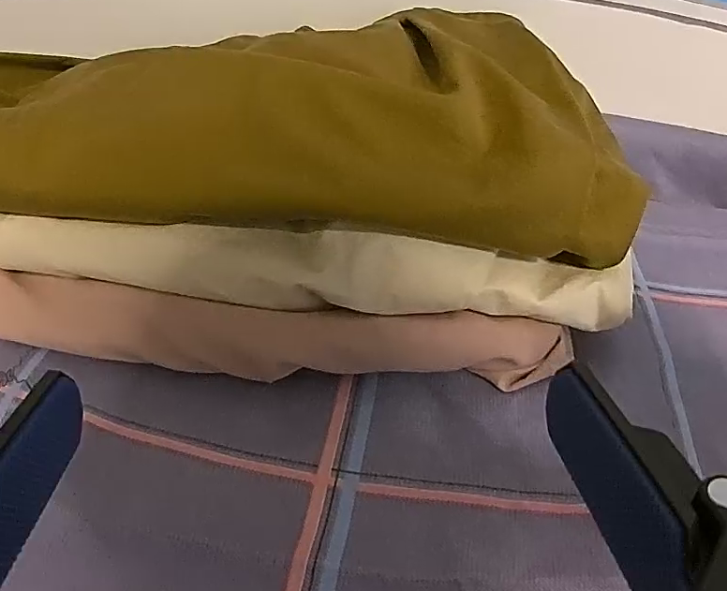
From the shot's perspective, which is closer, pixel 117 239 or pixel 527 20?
pixel 117 239

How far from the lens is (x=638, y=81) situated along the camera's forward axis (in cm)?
45.0

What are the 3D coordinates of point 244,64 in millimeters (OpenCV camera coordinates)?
(-59, -115, 267)

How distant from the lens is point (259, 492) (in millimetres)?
234

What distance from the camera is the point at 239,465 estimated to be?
244 mm

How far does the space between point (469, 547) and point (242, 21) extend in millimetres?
452

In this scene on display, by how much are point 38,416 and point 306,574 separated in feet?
0.491

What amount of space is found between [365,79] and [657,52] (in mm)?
326

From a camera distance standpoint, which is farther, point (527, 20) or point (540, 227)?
point (527, 20)

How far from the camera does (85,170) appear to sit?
9.91 inches

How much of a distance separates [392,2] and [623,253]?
0.301 metres

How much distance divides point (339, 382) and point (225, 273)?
0.077 m

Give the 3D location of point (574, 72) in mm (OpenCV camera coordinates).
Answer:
(190, -188, 455)

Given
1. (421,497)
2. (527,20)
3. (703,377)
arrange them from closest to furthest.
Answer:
(421,497), (703,377), (527,20)

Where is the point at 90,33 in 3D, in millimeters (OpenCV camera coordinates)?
(-275, -258, 491)

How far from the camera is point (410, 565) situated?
21.1cm

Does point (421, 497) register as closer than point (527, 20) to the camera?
Yes

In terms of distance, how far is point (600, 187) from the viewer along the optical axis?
0.255 meters

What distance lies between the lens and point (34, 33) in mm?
497

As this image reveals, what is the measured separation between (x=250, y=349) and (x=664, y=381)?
0.733ft

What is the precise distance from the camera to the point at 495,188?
24.8cm

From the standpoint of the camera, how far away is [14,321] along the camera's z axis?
0.937ft

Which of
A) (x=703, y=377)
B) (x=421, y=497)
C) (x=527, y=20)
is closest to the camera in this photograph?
(x=421, y=497)
